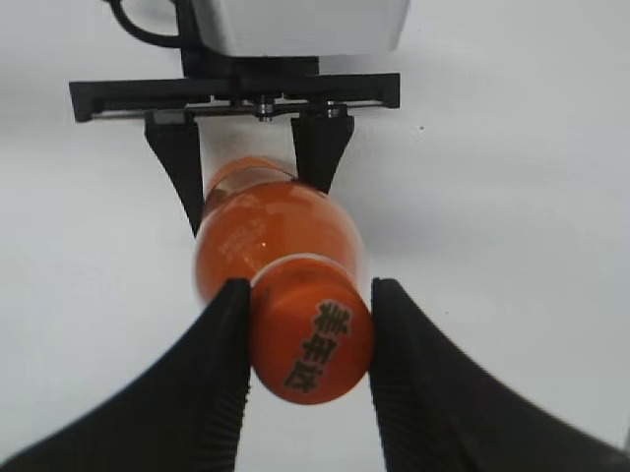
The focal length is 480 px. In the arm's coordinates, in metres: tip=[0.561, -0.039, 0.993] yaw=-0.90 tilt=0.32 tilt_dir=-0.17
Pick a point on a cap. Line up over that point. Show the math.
Cap: pixel (312, 343)
Going straight down, the gripper lands at: (312, 319)
Offset right in the image ≈ -0.004 m
Offset up in the image ≈ 0.002 m
Image right, in the arm's axes = (cos(yaw), sin(yaw)) = (cos(-0.90), sin(-0.90)) = (0.622, -0.783)
Image up, in the arm's axes = (-sin(yaw), cos(yaw)) = (0.783, 0.622)
Move = offset right × image right + offset up × image up = -0.004 × (0.622, -0.783) + 0.002 × (0.783, 0.622) = (-0.001, 0.004) m
New position = tip + move = (0.561, -0.039) + (-0.001, 0.004) = (0.560, -0.035) m
Length of the move = √((-0.001)² + 0.004²) = 0.004 m
Lined up already (within 0.02 m)? 0.004 < 0.02, so yes
